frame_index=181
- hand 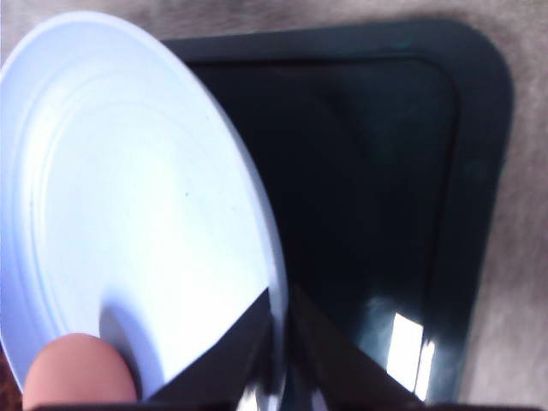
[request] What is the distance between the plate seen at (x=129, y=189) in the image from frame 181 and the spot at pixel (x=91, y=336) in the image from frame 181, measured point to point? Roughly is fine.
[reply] 0.07 metres
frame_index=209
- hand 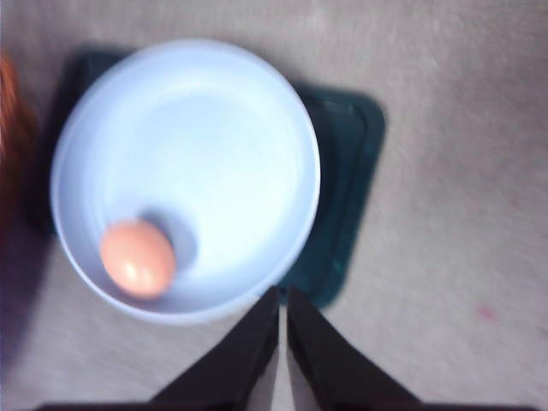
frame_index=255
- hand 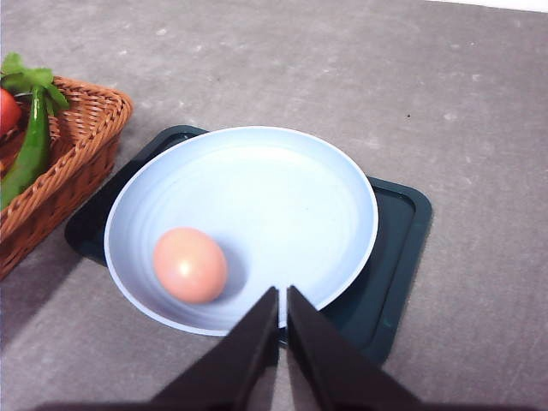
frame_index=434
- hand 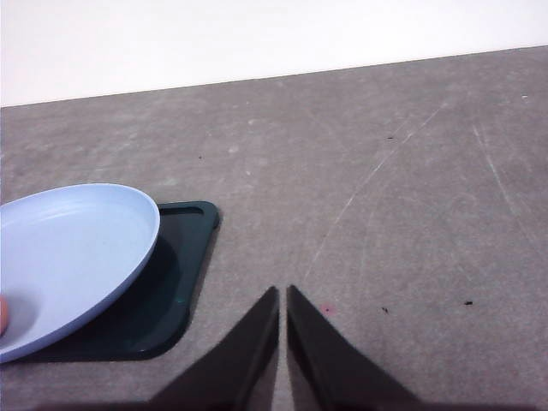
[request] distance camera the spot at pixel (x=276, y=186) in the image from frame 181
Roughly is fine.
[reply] 0.14 metres
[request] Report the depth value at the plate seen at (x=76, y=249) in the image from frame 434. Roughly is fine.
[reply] 0.33 metres
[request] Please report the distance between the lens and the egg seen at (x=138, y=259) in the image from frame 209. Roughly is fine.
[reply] 0.25 metres
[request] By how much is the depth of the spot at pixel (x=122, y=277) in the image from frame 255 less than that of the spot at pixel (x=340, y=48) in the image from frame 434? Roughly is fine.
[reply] 0.39 metres
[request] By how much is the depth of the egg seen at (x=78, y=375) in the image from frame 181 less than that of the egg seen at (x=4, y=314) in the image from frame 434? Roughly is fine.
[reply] 0.09 metres
